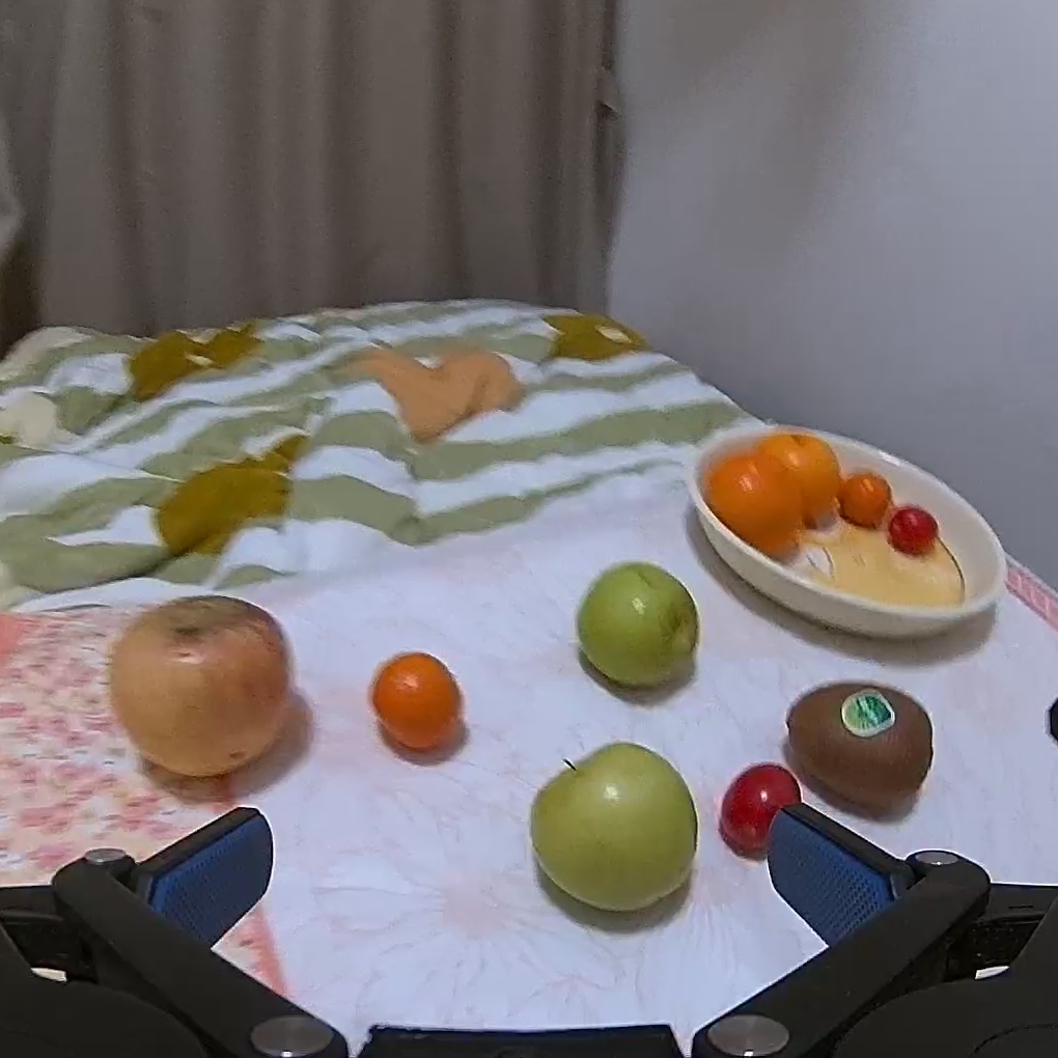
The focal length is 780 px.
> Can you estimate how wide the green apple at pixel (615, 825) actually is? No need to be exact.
5cm
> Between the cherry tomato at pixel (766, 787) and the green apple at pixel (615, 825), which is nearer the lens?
The green apple
